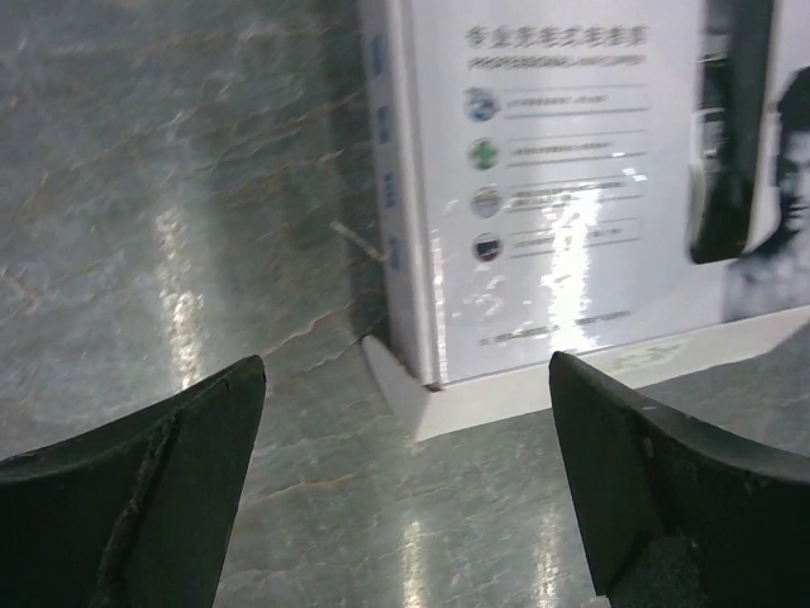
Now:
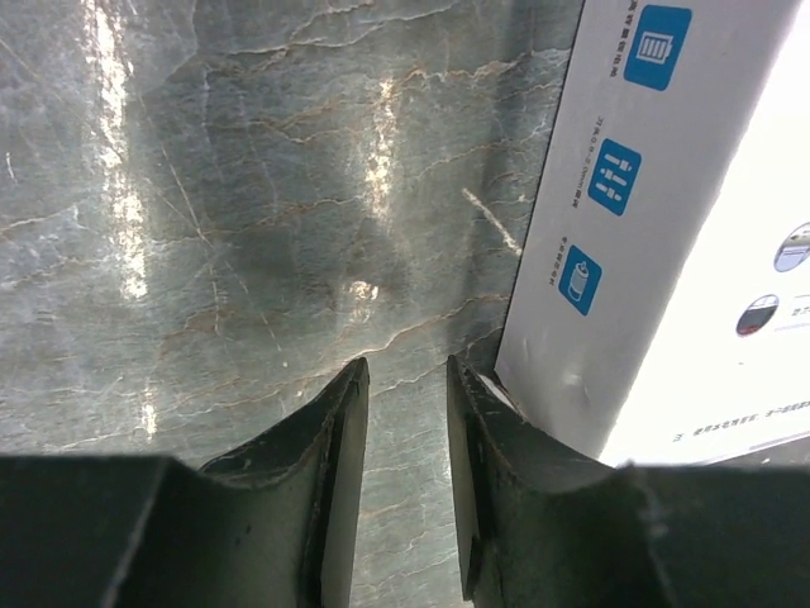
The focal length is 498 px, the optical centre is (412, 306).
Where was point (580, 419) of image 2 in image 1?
[412, 336]
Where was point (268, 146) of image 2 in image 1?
[216, 210]
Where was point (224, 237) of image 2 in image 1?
[198, 262]
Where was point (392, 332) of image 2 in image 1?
[311, 320]
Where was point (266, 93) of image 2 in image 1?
[211, 184]
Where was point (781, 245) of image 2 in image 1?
[472, 201]
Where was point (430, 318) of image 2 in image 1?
[334, 309]
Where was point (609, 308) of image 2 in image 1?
[403, 259]
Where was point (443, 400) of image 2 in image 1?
[362, 375]
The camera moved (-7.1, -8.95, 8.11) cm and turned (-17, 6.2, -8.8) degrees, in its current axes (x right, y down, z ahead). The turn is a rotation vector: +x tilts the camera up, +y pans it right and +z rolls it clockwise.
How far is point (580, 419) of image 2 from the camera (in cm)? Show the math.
In image 1: (412, 336)
Lens distortion: small
With the camera's turn undone = (412, 336) rotated by (17, -6.2, 8.8) degrees = (364, 181)
Disparity in y = 181 − 419 = -238 px
Pixels from centre = 181 − 306 = -125 px
Depth = (focal length × move down − pixels from centre × move ahead) / disparity = (498 × (-8.95) − (-125) × 8.11) / (-238) = (-4457.1 − (-1013.75)) / (-238) = -3443.35 / (-238) = 14.5 cm
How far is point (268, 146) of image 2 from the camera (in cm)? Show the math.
In image 1: (216, 210)
Lens distortion: small
With the camera's turn undone = (216, 210) rotated by (17, -6.2, 8.8) degrees = (154, -8)
Disparity in y = -8 − 146 = -154 px
Pixels from centre = -8 − 306 = -314 px
Depth = (focal length × move down − pixels from centre × move ahead) / disparity = (498 × (-8.95) − (-314) × 8.11) / (-154) = (-4457.1 − (-2546.54)) / (-154) = -1910.56 / (-154) = 12.4 cm
